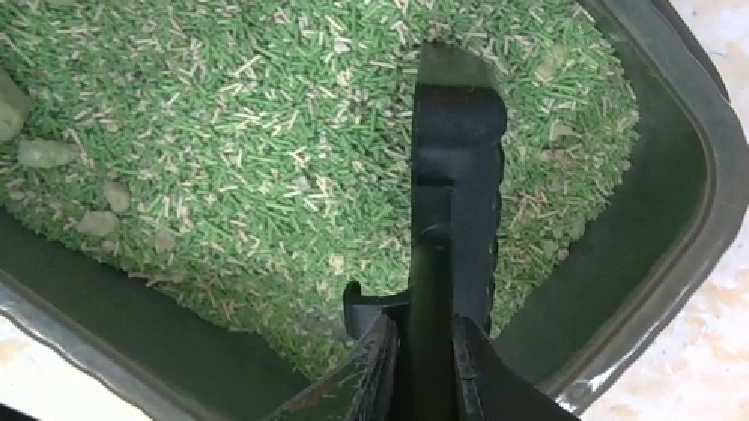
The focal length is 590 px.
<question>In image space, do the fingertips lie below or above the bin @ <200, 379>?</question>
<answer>Above</answer>
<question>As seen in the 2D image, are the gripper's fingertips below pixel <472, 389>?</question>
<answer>No</answer>
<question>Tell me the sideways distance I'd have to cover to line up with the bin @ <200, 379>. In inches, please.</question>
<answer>Left: 3.9 in</answer>
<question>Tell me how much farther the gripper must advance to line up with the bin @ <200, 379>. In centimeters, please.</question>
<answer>Approx. 3.7 cm</answer>
